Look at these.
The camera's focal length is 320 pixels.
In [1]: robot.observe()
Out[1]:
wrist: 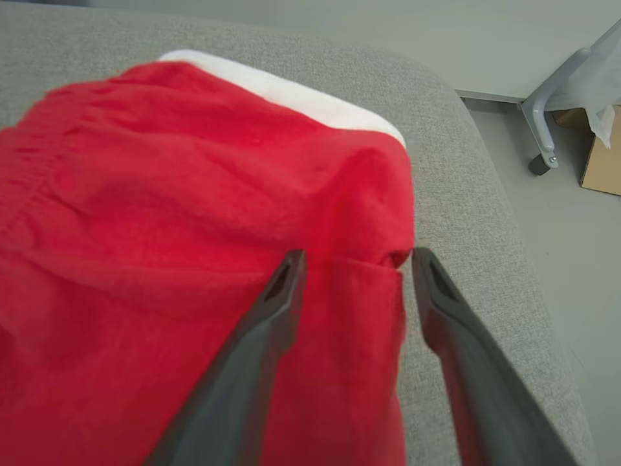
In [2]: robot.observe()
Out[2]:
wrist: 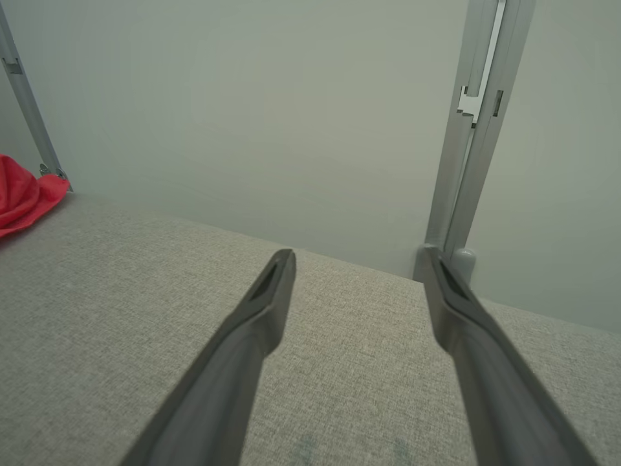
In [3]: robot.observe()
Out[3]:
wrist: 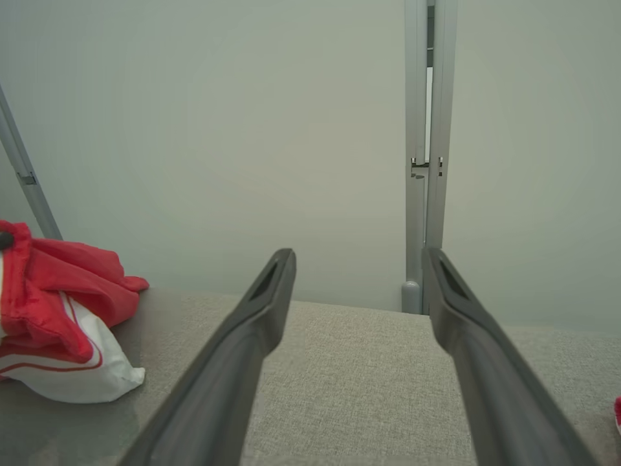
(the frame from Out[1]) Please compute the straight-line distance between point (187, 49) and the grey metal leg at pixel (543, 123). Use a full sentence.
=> The Euclidean distance from point (187, 49) to the grey metal leg at pixel (543, 123) measures 802 mm.
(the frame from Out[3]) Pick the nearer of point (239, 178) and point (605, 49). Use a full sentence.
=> Of point (239, 178) and point (605, 49), the shallower in depth is point (605, 49).
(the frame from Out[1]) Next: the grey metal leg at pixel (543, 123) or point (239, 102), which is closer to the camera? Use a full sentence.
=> The nearer to the camera, of the grey metal leg at pixel (543, 123) and point (239, 102), is point (239, 102).
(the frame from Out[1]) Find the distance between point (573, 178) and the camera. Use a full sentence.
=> The depth at point (573, 178) is 735 mm.
